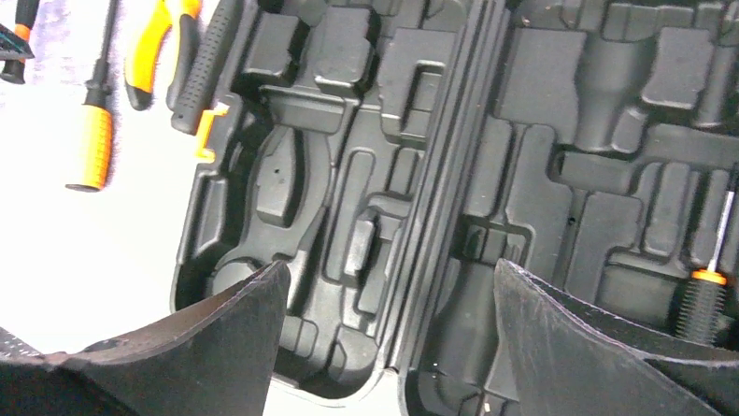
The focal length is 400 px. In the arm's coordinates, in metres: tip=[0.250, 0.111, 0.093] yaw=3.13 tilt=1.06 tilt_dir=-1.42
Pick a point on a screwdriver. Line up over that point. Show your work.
Screwdriver: pixel (97, 128)
Spot straight below the gripper: (423, 273)
Error right in the picture ≈ -0.254 m
Error up in the picture ≈ 0.111 m
Picture right, in the arm's axes = (cos(yaw), sin(yaw)) = (cos(3.13), sin(3.13)) = (-1.000, 0.012)
Picture up, in the arm's axes = (-sin(yaw), cos(yaw)) = (-0.012, -1.000)
Move = error right × picture right + error up × picture up = -0.254 × (-1.000, 0.012) + 0.111 × (-0.012, -1.000) = (0.253, -0.114) m
Target = tip + move = (0.250, 0.111) + (0.253, -0.114) = (0.503, -0.003) m
Distance to move = √(0.253² + (-0.114)²) = 0.277 m
Already lined up (within 0.02 m)? 0.277 ≥ 0.02, so no
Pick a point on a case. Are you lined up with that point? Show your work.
Case: pixel (455, 133)
Spot straight below the gripper: (423, 273)
Error right in the picture ≈ 0.017 m
Error up in the picture ≈ 0.070 m
Picture right, in the arm's axes = (cos(yaw), sin(yaw)) = (cos(3.13), sin(3.13)) = (-1.000, 0.012)
Picture up, in the arm's axes = (-sin(yaw), cos(yaw)) = (-0.012, -1.000)
Move = error right × picture right + error up × picture up = 0.017 × (-1.000, 0.012) + 0.070 × (-0.012, -1.000) = (-0.018, -0.070) m
Target = tip + move = (0.250, 0.111) + (-0.018, -0.070) = (0.232, 0.041) m
Distance to move = √((-0.018)² + (-0.070)²) = 0.072 m
Lined up (within 0.02 m)? 0.072 ≥ 0.02, so no
